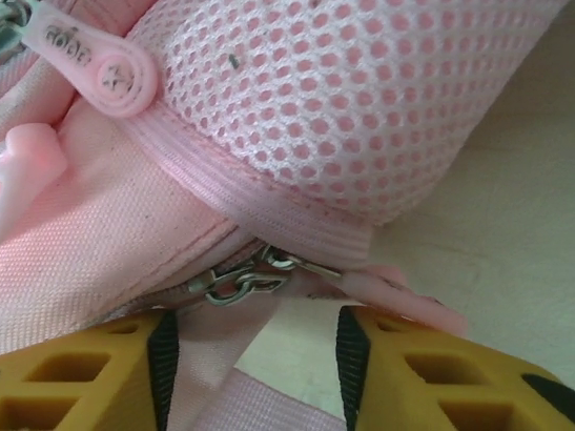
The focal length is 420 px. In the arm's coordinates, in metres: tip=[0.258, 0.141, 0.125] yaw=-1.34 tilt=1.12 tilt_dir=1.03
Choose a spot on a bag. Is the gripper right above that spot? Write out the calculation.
Bag: pixel (301, 78)
Spot straight below the gripper: (508, 301)
Offset right in the image ~ 0.026 m (measured in the arm's xy plane; from this camera angle, the point appears left of the landing spot)
Offset up in the image ~ 0.048 m
Image right, in the arm's axes = (cos(yaw), sin(yaw)) = (cos(-1.34), sin(-1.34)) = (0.229, -0.973)
Image up, in the arm's axes = (-sin(yaw), cos(yaw)) = (0.973, 0.229)
Move = offset right * image right + offset up * image up = 0.026 * (0.229, -0.973) + 0.048 * (0.973, 0.229) = (0.053, -0.014) m
New position = tip + move = (0.258, 0.141) + (0.053, -0.014) = (0.311, 0.127) m
Distance to move = sqrt(0.053**2 + (-0.014)**2) = 0.055 m
Lined up (within 0.02 m)? 0.055 >= 0.02, so no
